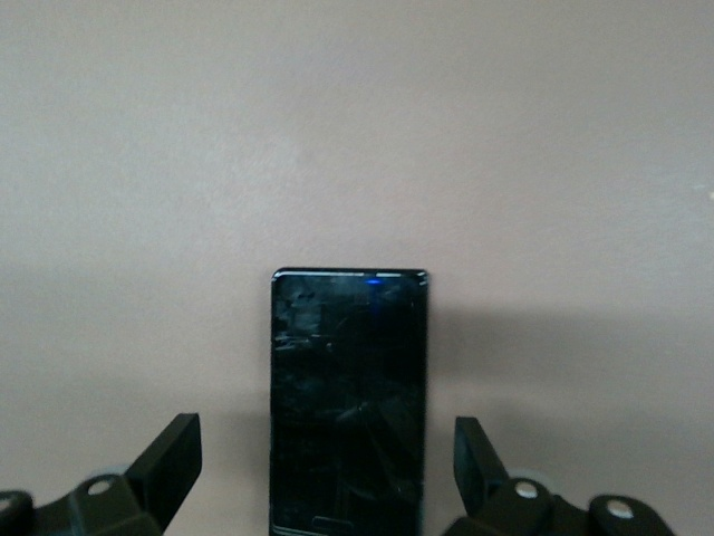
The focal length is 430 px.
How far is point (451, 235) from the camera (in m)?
0.202
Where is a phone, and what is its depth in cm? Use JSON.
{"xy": [348, 348], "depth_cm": 19.7}
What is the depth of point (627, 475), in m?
0.203
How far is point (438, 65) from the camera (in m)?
0.200
